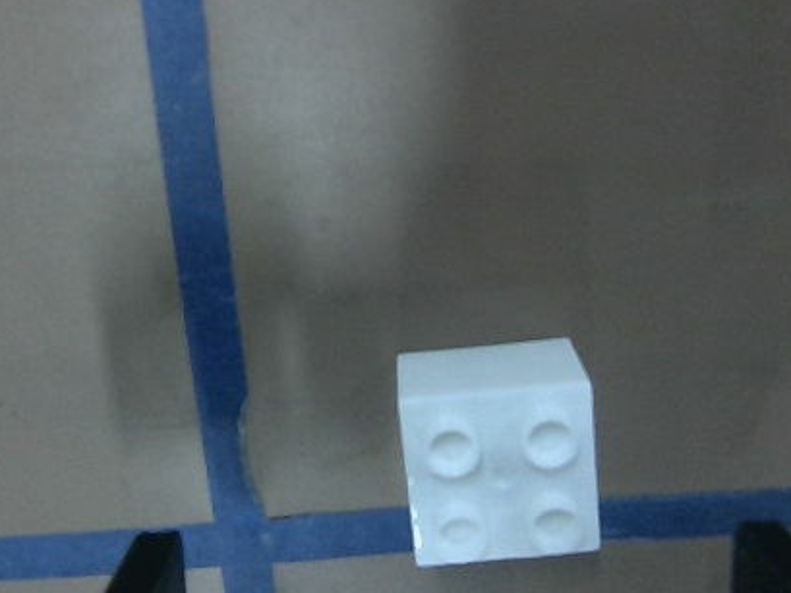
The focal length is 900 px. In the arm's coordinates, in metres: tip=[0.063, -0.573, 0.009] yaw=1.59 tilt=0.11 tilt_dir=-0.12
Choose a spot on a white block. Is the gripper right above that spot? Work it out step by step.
White block: at (496, 420)
Where the gripper would land: (451, 546)
Error right in the image ≈ 0.008 m
Error up in the image ≈ 0.028 m
Image right, in the arm's axes = (cos(yaw), sin(yaw)) = (cos(1.59), sin(1.59)) = (-0.019, 1.000)
Image up, in the arm's axes = (-sin(yaw), cos(yaw)) = (-1.000, -0.019)
Move = error right * image right + error up * image up = 0.008 * (-0.019, 1.000) + 0.028 * (-1.000, -0.019) = (-0.028, 0.007) m
Goal = tip + move = (0.063, -0.573) + (-0.028, 0.007) = (0.035, -0.566) m
Distance to move = sqrt((-0.028)^2 + 0.007^2) = 0.029 m
Lined up (within 0.02 m)? 0.029 >= 0.02, so no
